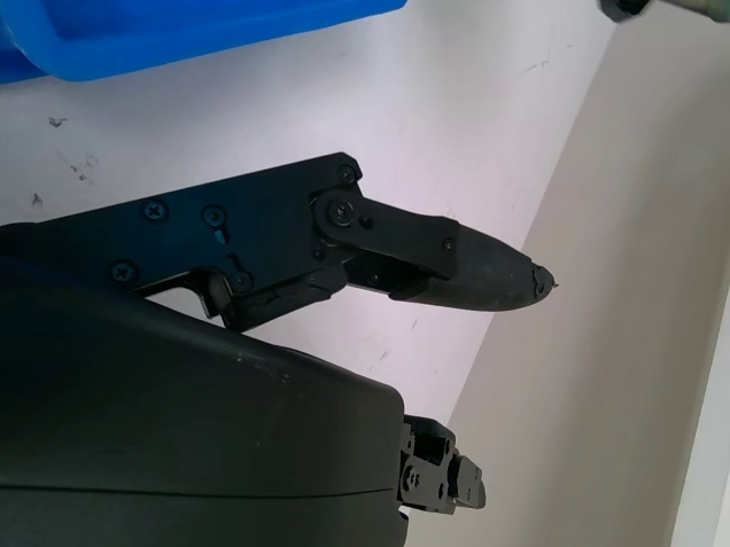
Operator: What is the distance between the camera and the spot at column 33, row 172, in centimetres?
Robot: Around 17.2cm.
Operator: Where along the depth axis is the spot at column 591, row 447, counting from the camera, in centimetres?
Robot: Roughly 51.8cm from the viewpoint.
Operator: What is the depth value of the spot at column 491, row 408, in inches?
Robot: Its depth is about 21.9in.
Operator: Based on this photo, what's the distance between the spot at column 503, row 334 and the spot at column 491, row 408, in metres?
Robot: Roughly 0.096m.
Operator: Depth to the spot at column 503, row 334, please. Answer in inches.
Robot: Somewhere near 23.0in.
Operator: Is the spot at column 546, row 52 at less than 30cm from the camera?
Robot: no
